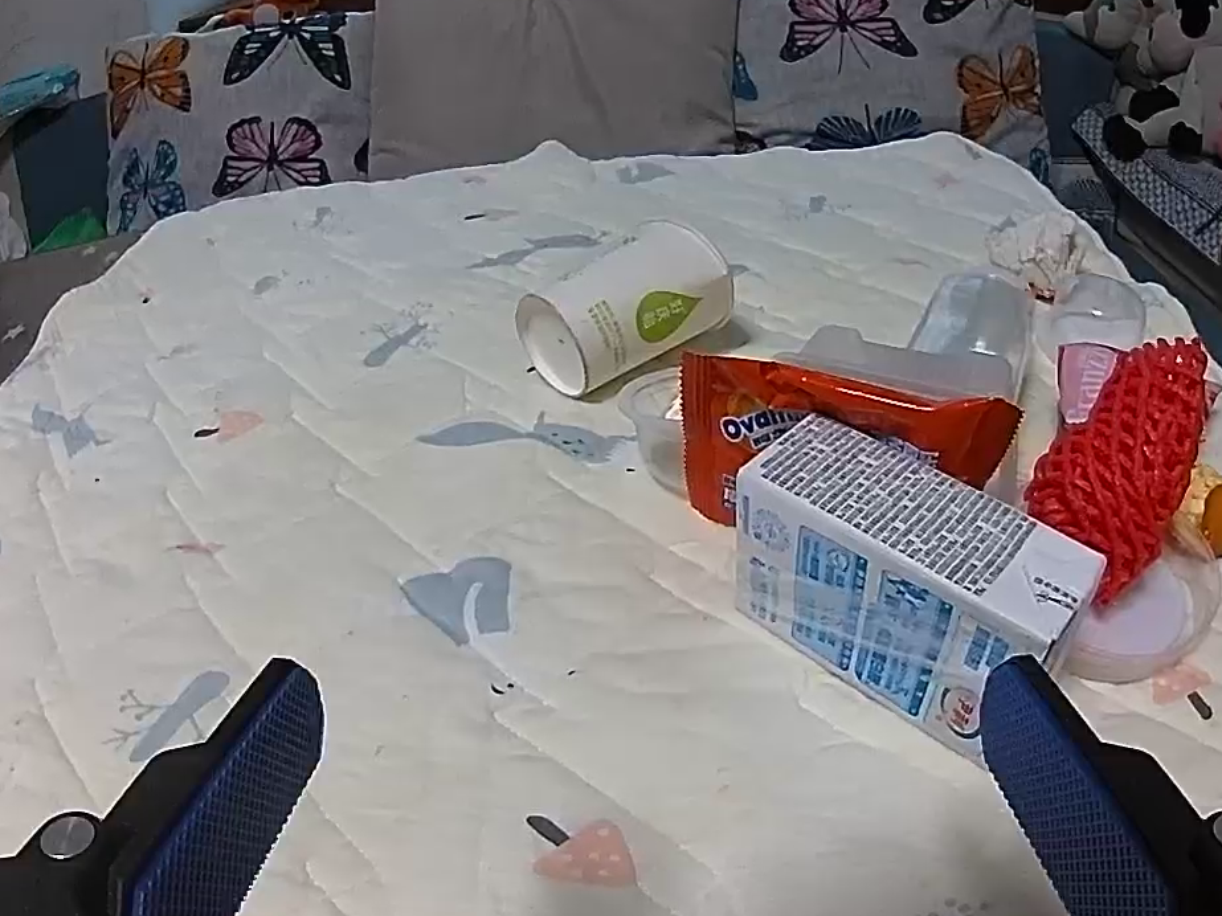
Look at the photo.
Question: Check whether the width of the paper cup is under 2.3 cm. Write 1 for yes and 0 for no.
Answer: 0

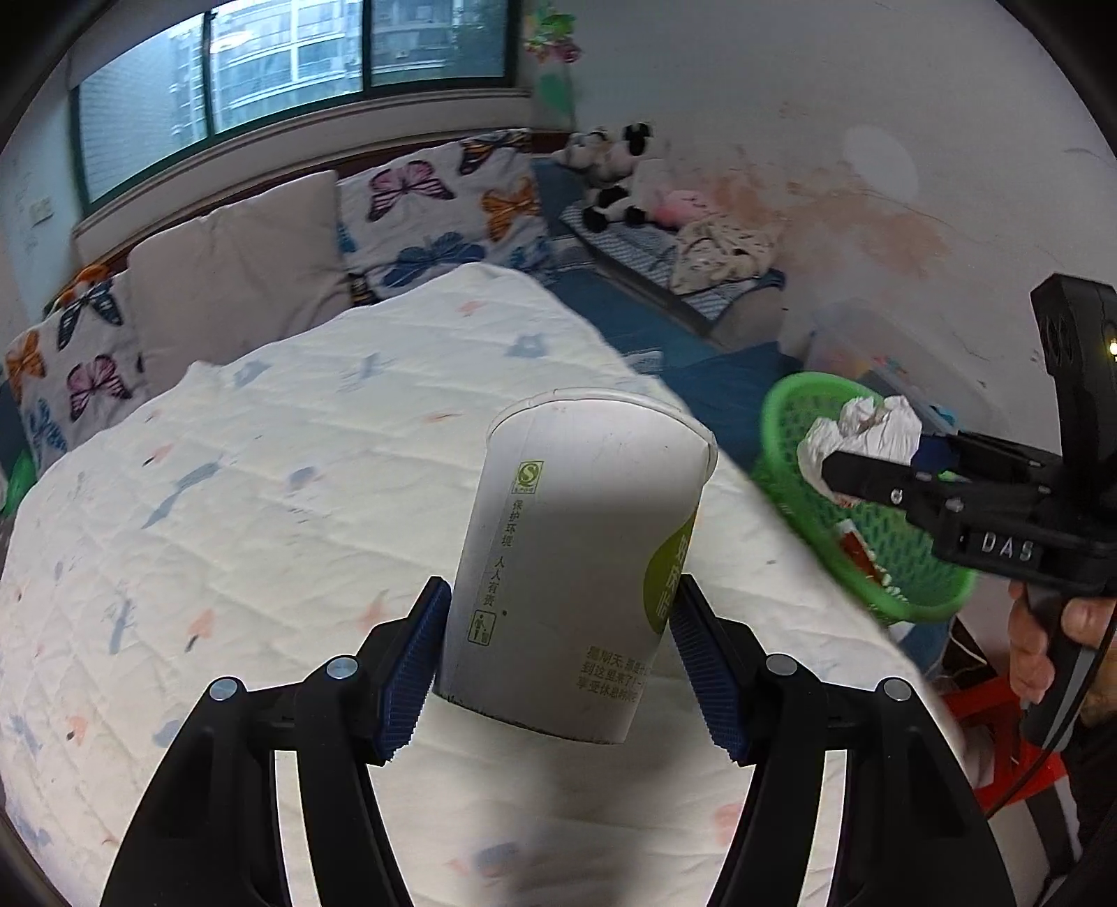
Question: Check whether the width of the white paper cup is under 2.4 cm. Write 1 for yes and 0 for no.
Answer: 0

